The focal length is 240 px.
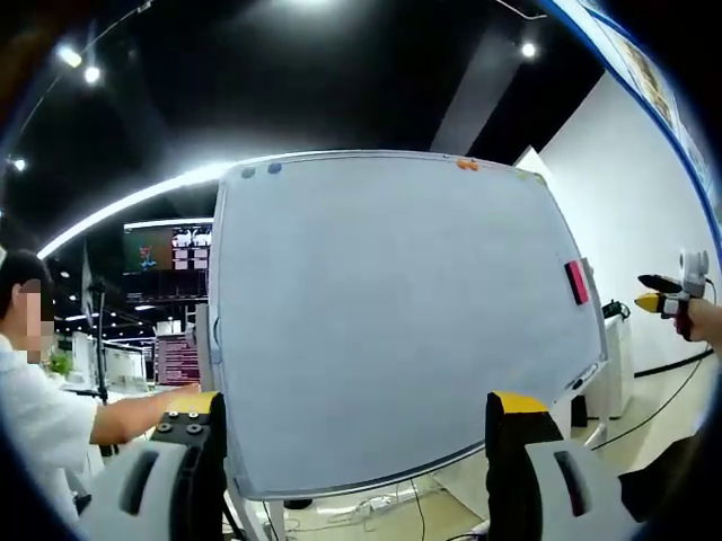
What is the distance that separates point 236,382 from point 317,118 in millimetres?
2179

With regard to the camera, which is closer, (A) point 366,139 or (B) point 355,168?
(B) point 355,168

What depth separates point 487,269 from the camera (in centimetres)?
38.7

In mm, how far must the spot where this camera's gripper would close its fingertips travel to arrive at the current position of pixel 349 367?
190

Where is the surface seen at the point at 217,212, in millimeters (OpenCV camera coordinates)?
(-256, -127, 353)

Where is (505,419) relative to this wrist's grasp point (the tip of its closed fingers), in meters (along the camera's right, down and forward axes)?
(0.061, 0.005, -0.052)

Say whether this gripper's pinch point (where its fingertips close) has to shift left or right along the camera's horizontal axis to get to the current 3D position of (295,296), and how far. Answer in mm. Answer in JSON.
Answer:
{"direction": "left", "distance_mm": 91}

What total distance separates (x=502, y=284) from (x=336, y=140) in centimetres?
220.8

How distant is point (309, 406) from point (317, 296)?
0.496ft

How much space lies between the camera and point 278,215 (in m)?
0.362

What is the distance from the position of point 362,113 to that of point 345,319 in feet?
7.145

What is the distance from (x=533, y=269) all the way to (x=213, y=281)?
1.958ft

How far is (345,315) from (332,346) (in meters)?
0.047

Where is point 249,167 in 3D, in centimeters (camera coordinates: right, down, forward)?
(-21.8, -22.7, 38.8)

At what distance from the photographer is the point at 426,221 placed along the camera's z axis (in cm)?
39.5

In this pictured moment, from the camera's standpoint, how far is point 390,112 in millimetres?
1818

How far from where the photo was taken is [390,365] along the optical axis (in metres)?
0.311

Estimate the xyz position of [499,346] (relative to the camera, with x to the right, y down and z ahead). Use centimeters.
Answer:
(23.0, 10.5, 34.4)

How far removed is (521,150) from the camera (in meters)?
2.390

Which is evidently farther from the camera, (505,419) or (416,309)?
(416,309)

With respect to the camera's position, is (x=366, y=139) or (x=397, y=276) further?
(x=366, y=139)

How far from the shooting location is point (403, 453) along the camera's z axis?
0.892 feet

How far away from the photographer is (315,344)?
0.308 meters

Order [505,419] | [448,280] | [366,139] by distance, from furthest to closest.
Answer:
[366,139] > [448,280] > [505,419]

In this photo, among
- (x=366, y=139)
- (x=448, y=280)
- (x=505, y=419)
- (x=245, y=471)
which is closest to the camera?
(x=505, y=419)

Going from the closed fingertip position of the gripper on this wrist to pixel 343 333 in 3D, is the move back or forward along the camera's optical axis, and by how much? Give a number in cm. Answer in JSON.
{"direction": "forward", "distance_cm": 19.4}

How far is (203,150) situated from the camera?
5.191ft
